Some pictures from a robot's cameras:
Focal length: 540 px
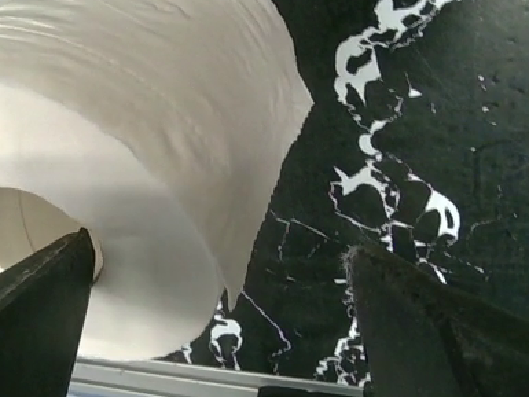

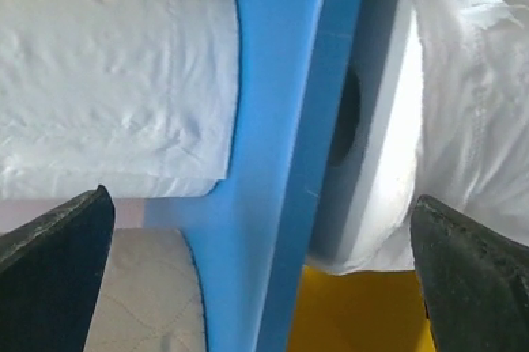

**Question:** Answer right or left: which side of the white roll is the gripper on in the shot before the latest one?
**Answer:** right

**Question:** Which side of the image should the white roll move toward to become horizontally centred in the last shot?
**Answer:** right

